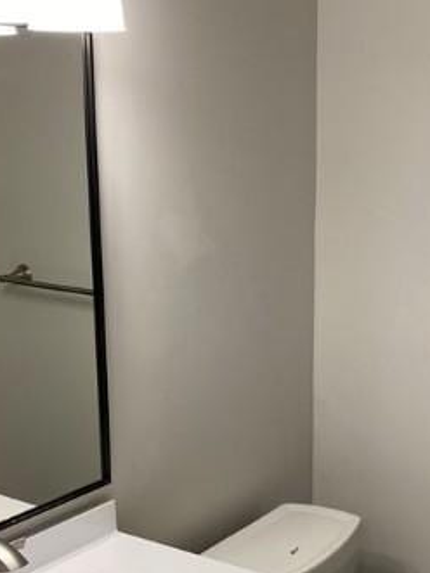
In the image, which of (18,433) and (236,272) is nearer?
(18,433)

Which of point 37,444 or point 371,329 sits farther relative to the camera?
point 371,329

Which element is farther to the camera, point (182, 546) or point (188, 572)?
point (182, 546)

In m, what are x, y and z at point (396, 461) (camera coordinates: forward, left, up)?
(2.24, -0.39, -0.38)

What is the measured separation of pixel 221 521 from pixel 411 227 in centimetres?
71

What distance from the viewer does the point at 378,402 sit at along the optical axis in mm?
2253

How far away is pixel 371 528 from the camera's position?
2309 millimetres

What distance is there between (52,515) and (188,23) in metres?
0.87

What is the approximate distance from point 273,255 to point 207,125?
330mm

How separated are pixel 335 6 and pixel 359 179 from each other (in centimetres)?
34

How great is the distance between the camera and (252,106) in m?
2.07

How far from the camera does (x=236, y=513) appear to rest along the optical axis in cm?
213

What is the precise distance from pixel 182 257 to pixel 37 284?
0.33m

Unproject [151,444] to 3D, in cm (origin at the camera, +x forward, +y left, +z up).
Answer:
(191, 11, -29)

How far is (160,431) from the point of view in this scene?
1.93 meters

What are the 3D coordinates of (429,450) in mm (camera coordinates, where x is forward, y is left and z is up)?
(2190, -451, -345)

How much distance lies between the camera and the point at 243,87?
204 centimetres

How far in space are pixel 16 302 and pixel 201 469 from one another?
1.87ft

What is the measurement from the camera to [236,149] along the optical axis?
204 cm

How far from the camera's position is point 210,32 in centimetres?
195

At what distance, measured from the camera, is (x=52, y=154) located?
5.56 ft
